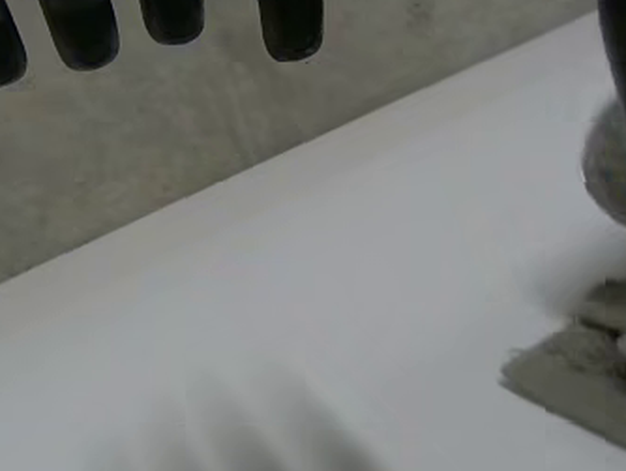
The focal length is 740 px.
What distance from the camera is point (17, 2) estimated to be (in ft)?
1.987

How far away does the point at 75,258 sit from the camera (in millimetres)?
627

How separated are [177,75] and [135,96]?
41 millimetres

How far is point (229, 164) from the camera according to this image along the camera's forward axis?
70.0cm

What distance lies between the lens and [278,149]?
0.715 meters

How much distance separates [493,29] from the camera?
2.559ft

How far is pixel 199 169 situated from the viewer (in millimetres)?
690

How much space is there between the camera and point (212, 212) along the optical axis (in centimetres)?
60.6

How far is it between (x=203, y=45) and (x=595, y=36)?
0.375 meters

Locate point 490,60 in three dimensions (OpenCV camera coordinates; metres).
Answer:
(0.182, -0.178, 0.766)

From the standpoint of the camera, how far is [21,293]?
580mm

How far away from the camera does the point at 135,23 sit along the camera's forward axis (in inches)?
25.29

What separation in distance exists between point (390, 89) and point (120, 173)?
27.9cm

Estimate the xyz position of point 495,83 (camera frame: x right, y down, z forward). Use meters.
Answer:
(0.166, -0.137, 0.677)

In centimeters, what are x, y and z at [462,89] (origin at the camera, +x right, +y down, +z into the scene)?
(14.0, -13.6, 69.9)
